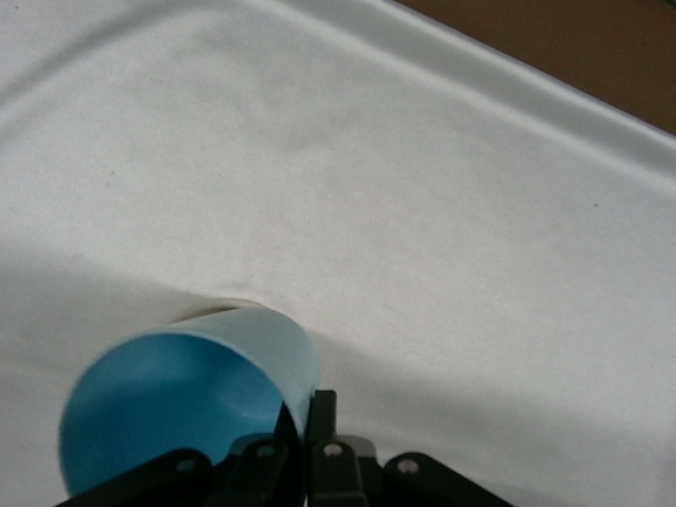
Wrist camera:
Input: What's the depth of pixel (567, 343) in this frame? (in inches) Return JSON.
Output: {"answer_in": 14.7}
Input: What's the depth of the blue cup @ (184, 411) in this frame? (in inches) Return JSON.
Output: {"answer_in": 7.7}
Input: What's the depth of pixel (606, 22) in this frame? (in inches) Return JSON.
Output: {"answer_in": 15.5}
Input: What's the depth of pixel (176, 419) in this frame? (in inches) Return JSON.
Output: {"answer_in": 7.5}
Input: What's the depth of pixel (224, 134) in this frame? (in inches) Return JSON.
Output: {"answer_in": 12.7}
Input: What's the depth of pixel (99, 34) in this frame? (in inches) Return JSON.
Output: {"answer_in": 12.2}
